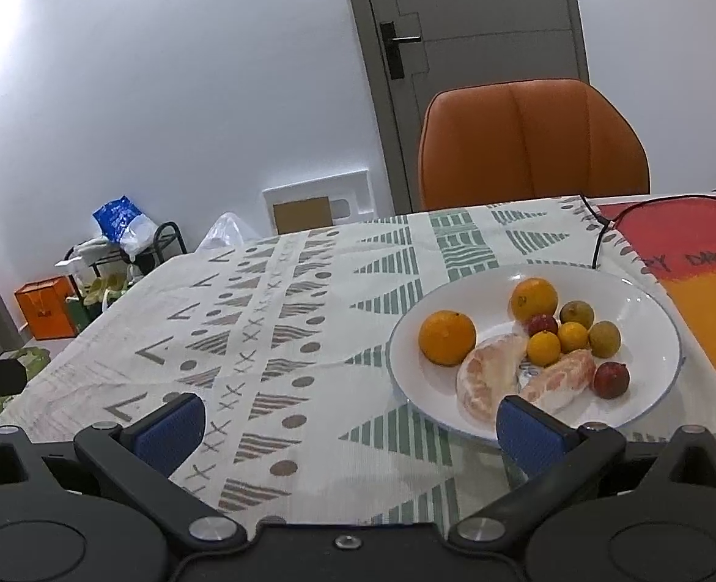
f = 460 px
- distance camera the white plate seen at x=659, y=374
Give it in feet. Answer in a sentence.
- Relative to the camera, the white plate seen at x=659, y=374 sits at a depth of 0.8 feet.
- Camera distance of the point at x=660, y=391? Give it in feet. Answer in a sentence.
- From the lens, the point at x=660, y=391 is about 0.7 feet away.
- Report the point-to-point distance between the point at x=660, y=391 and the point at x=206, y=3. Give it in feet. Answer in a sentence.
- distance from the point at x=660, y=391 to the point at x=206, y=3 is roughly 6.5 feet
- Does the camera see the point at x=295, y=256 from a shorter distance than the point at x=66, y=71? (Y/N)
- Y
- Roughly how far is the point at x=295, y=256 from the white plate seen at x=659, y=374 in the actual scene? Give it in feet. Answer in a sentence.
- The white plate seen at x=659, y=374 lies at a distance from the point at x=295, y=256 of about 1.5 feet.
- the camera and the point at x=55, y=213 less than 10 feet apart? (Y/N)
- Y
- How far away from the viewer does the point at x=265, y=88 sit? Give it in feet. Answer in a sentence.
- From the viewpoint of this photo, the point at x=265, y=88 is 5.6 feet away.
